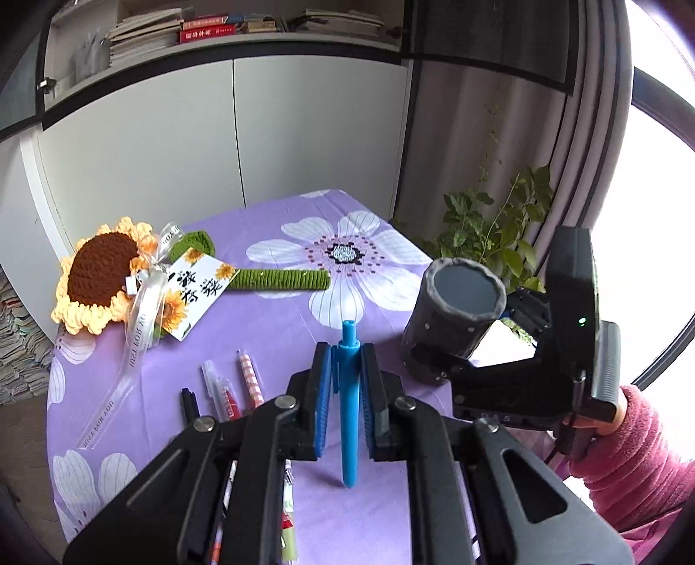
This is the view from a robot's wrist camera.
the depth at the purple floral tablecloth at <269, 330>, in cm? 27.0 centimeters
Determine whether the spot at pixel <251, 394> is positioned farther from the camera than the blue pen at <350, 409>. yes
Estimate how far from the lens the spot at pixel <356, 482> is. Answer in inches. 6.4 inches
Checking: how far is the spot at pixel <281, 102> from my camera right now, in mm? 532 millimeters
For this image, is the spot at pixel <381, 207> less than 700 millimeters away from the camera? no
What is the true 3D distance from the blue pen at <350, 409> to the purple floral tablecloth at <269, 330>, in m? 0.166 meters
